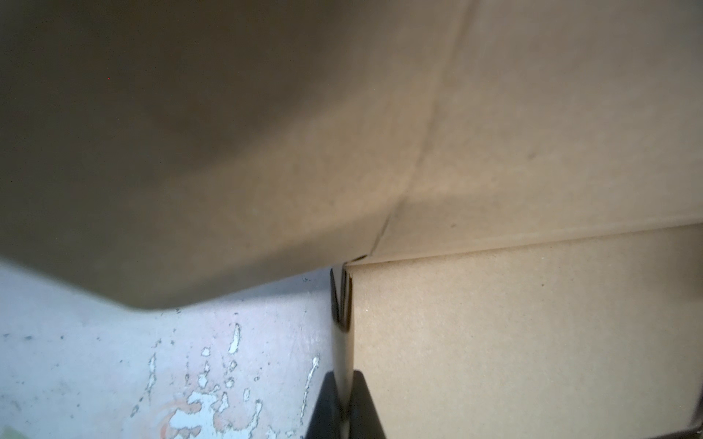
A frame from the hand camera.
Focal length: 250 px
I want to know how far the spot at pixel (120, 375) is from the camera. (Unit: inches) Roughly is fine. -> Its depth is about 5 in.
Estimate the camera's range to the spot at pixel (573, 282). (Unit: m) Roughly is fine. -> Looks like 0.14 m.
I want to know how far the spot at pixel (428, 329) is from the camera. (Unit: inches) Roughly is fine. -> The spot at pixel (428, 329) sits about 5 in away.
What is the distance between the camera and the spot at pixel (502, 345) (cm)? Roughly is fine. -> Roughly 14 cm from the viewpoint.
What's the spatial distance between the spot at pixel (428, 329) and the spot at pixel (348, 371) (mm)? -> Straight line: 49 mm.
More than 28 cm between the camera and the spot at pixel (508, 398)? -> No.
